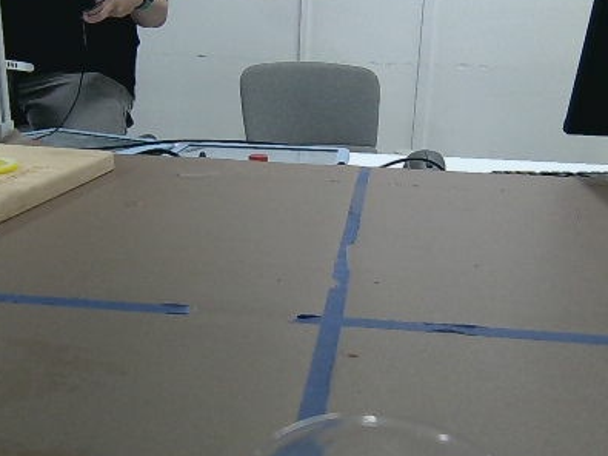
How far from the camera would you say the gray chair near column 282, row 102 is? 214.2 cm.
